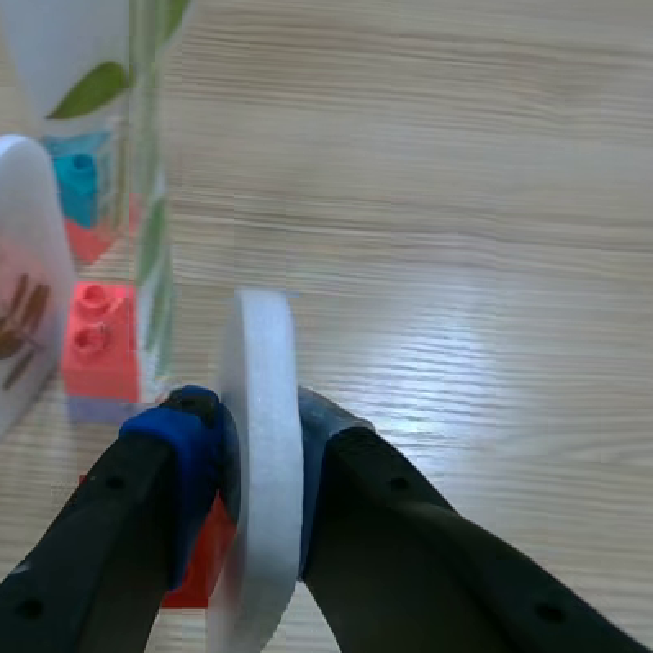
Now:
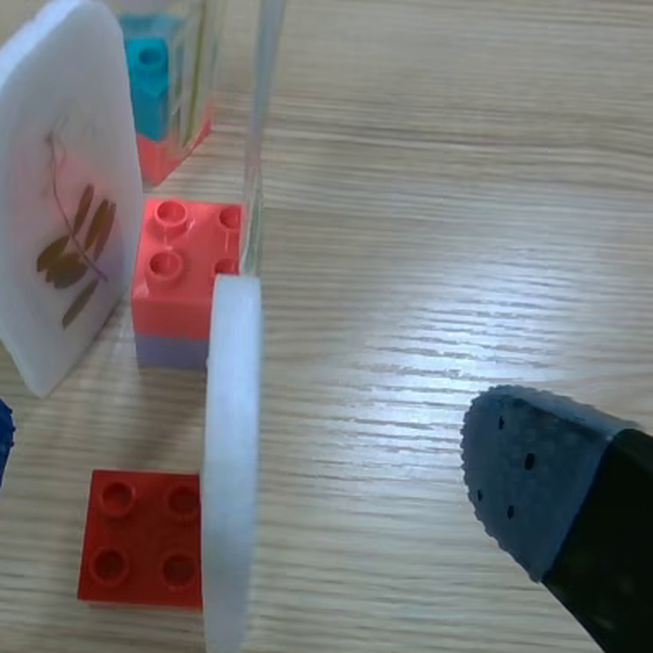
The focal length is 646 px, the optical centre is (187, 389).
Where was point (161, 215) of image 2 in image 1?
[86, 298]
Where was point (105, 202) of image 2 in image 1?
[39, 286]
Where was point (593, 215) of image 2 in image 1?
[460, 291]
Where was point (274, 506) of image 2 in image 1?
hidden
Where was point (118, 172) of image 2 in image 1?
[50, 262]
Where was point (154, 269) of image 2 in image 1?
[79, 343]
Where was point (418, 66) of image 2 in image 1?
[317, 162]
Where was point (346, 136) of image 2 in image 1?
[254, 222]
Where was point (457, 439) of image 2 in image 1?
hidden
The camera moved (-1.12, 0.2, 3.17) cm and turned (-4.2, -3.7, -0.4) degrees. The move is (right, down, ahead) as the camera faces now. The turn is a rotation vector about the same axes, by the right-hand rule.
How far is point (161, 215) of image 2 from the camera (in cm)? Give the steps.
Match in image 1: (86, 298)
Lens distortion: small
With the camera's turn undone = (86, 298) rotated by (4.2, 3.7, 0.4) degrees = (128, 249)
Shift in y = 249 - 215 = 34 px
Pixels from centre = 249 - 389 = -140 px
Depth = (focal length × move down - pixels from centre × move ahead) / shift = (646 × 0.2 - (-140) × 3.17) / 34 = (129.2 - (-443.8)) / 34 = 573 / 34 = 16.9 cm
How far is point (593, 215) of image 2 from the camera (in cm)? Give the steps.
Match in image 1: (460, 291)
Lens distortion: small
With the camera's turn undone = (460, 291) rotated by (4.2, 3.7, 0.4) degrees = (516, 240)
Shift in x = 516 - 593 = -77 px
Pixels from centre = 516 - 187 = 329 px
Depth = (focal length × move right - pixels from centre × move ahead) / shift = (646 × (-1.12) - 329 × 3.17) / (-77) = (-723.52 - 1042.93) / (-77) = -1766.45 / (-77) = 22.9 cm
